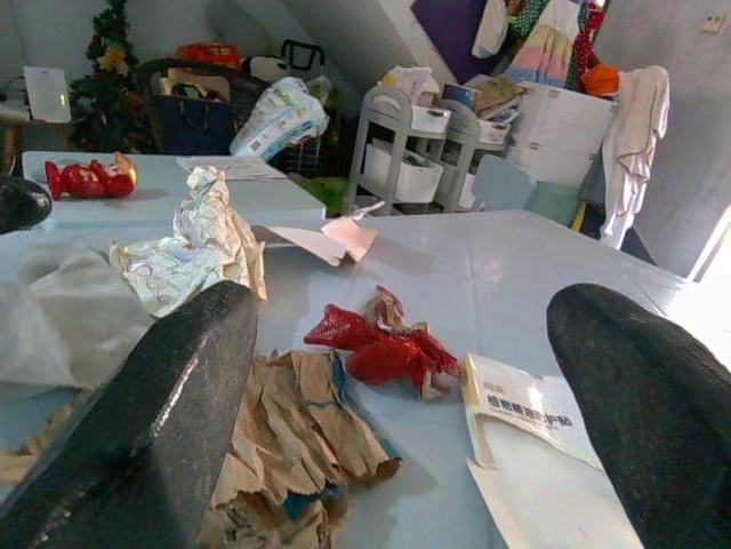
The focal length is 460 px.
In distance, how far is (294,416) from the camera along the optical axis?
220 millimetres

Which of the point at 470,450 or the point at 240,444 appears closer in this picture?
the point at 240,444

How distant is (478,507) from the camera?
0.215 metres

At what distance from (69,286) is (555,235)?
637 mm

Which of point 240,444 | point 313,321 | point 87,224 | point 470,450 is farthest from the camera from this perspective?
point 87,224

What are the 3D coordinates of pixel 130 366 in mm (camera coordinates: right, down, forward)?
(-32, 14, 65)

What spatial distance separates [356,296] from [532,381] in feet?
0.482

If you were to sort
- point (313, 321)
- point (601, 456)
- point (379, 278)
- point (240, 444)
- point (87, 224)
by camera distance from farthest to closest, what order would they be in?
point (87, 224) → point (379, 278) → point (313, 321) → point (240, 444) → point (601, 456)

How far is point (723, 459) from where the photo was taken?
59 mm

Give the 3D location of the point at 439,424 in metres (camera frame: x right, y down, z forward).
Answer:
(0.044, 0.088, 0.262)

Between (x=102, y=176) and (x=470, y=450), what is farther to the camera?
(x=102, y=176)

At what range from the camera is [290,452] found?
193 mm

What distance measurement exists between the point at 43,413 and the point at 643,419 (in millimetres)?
231

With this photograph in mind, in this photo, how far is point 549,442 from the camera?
0.856 ft

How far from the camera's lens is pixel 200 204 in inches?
13.43

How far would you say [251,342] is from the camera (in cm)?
10.0

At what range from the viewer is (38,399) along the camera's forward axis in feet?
0.693

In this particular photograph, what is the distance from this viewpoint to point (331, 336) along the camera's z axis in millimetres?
288

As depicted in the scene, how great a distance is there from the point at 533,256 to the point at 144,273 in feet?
1.490

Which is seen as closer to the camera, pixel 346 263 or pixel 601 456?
pixel 601 456

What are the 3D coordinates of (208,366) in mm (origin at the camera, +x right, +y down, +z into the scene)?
(-24, 15, 72)

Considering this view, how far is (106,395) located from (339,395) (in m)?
0.201

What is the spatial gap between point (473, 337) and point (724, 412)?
1.004ft
